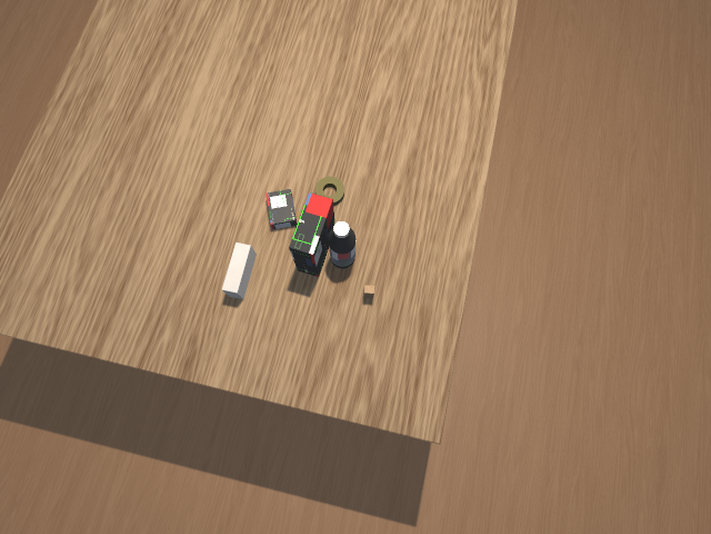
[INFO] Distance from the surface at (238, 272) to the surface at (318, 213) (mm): 219 mm
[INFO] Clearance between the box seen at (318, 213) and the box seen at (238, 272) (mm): 100 mm
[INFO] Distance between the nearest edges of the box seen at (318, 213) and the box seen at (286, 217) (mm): 36 mm
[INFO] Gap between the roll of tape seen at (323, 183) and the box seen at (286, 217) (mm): 55 mm
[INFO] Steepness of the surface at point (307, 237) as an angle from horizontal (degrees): 0 degrees
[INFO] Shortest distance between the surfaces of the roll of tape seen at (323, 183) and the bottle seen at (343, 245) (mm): 97 mm
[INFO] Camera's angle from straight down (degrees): 16 degrees
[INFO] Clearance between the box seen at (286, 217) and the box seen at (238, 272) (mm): 68 mm
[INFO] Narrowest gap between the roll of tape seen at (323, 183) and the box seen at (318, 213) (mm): 48 mm
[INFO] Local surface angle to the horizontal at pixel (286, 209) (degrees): 0 degrees
